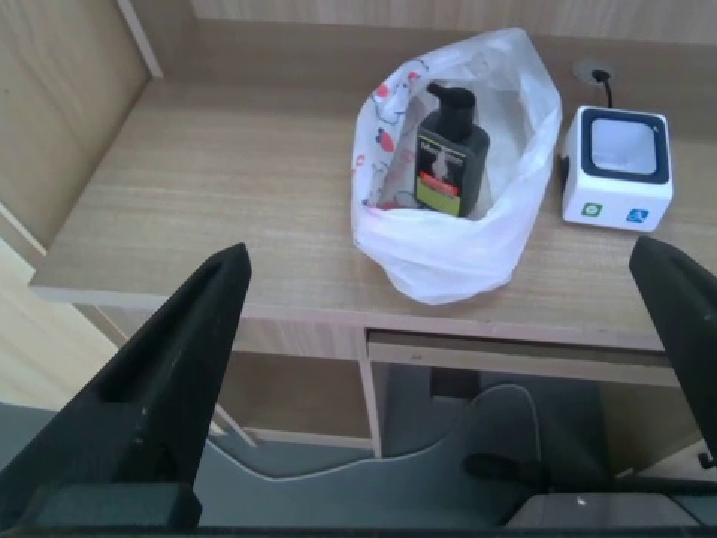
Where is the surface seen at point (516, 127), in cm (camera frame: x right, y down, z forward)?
(18.0, -16.1, 56.6)

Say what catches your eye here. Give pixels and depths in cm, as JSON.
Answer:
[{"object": "bag", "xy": [460, 165], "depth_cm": 44.8}]

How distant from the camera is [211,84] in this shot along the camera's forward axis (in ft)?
2.153

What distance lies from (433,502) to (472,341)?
61.4cm

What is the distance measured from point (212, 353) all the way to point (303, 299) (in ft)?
1.173

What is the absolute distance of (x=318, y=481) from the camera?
1.034m

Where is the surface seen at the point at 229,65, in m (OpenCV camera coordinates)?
(-0.172, -0.270, 0.679)

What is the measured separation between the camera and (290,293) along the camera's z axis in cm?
46.8

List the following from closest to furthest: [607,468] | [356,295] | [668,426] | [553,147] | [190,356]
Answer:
[190,356], [356,295], [553,147], [668,426], [607,468]

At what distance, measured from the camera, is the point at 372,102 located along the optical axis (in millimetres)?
544

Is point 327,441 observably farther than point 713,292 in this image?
Yes

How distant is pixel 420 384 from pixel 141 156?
778 millimetres

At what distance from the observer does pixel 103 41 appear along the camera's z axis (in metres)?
0.586

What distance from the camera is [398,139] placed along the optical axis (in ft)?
1.758

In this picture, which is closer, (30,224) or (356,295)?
(356,295)

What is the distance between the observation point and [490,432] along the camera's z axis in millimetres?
1060

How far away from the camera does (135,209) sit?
537 millimetres

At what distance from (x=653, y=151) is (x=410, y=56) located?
0.348m
